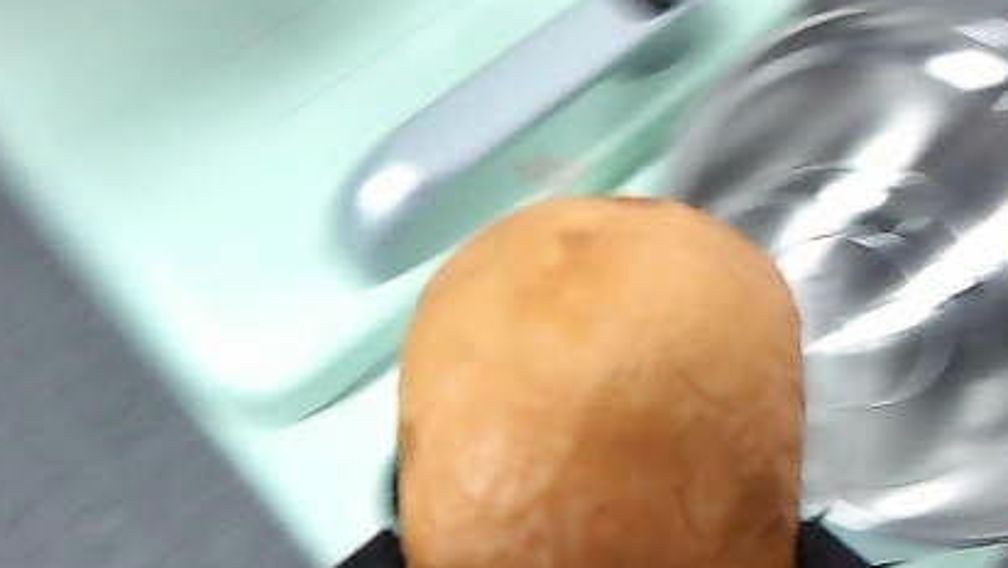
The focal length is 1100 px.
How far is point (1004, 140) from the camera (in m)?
0.330
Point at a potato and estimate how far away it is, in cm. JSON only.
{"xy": [603, 549], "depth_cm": 10.9}
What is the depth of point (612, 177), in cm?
36.3
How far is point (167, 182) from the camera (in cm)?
32.4
